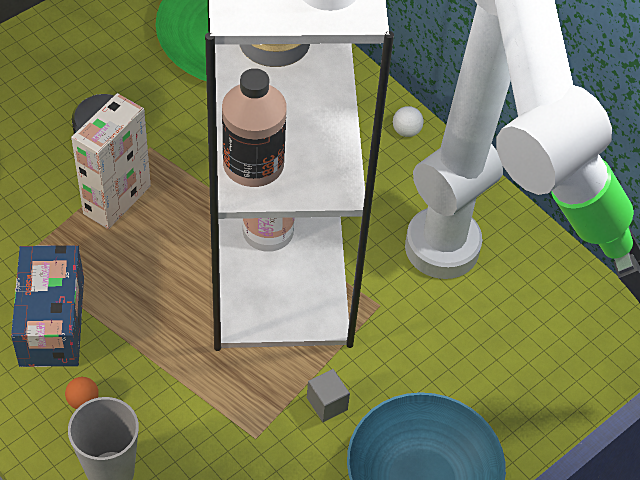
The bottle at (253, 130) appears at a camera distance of 144 centimetres.
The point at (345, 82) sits 161 centimetres from the camera.
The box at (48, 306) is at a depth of 166 centimetres.
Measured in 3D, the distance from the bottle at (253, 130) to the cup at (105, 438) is 43 centimetres.
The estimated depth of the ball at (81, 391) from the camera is 164 centimetres.
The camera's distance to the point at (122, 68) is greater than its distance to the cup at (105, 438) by 38 centimetres.
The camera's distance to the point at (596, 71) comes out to 169 centimetres.
